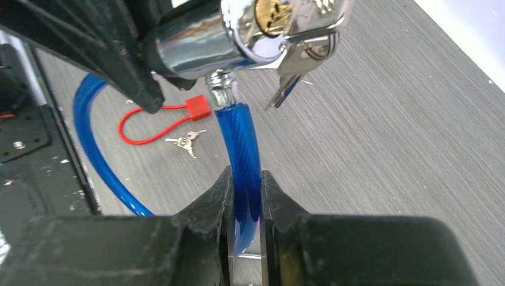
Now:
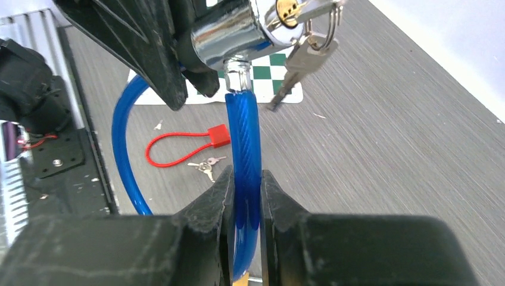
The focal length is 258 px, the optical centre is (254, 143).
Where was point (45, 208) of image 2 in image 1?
[12, 194]
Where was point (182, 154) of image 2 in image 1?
[159, 129]
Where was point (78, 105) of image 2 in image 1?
[37, 78]
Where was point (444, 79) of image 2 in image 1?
[438, 37]
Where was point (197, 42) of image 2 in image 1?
moved
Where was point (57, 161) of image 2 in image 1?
[18, 143]
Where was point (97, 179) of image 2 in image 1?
[67, 160]
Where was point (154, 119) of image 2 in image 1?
hidden
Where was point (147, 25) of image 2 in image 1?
moved
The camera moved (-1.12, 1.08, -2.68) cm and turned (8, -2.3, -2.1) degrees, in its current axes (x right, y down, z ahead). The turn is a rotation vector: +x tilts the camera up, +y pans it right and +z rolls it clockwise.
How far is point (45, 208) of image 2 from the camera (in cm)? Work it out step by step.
Match in image 1: (12, 194)
Lens distortion: small
Without the rotation = (12, 194) rotated by (-8, 2.3, 2.1) degrees = (20, 221)
Shift in x = 20 - 45 = -25 px
Pixels from centre = 20 - 254 = -234 px
Depth = (focal length × move right - pixels from centre × move ahead) / shift = (258 × (-1.12) - (-234) × (-2.68)) / (-25) = (-288.96 - 627.12) / (-25) = -916.08 / (-25) = 36.6 cm
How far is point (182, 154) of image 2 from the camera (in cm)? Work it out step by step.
Match in image 1: (159, 129)
Lens distortion: small
Without the rotation = (159, 129) rotated by (-8, 2.3, 2.1) degrees = (170, 162)
Shift in x = 170 - 182 = -12 px
Pixels from centre = 170 - 254 = -84 px
Depth = (focal length × move right - pixels from centre × move ahead) / shift = (258 × (-1.12) - (-84) × (-2.68)) / (-12) = (-288.96 - 225.12) / (-12) = -514.08 / (-12) = 42.8 cm
